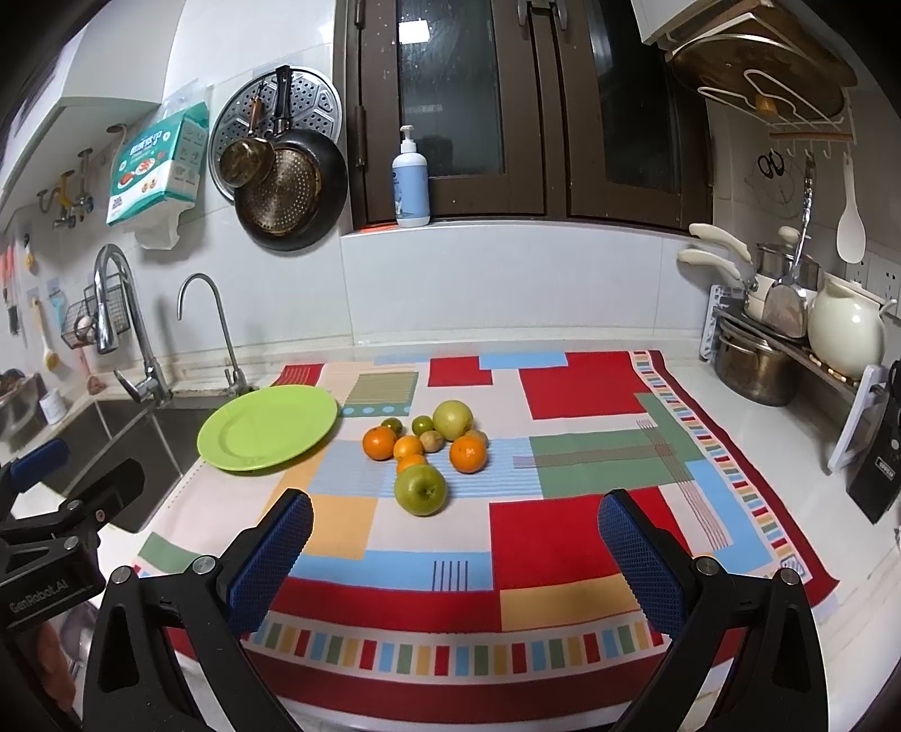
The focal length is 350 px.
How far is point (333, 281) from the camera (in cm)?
58.3
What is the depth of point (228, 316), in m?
0.611
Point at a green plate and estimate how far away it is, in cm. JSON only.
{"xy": [270, 425], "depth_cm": 45.8}
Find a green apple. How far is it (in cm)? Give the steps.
Location: (420, 489)
Opposite edges: (402, 471), (440, 509)
Apparent size = √((440 − 402)² + (509 − 471)²) = 54 px
True size ≈ 5.0 cm
Depth = focal length × true size ÷ apparent size = 350 × 5.0 ÷ 54 = 32.4 cm
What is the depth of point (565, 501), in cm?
32.5
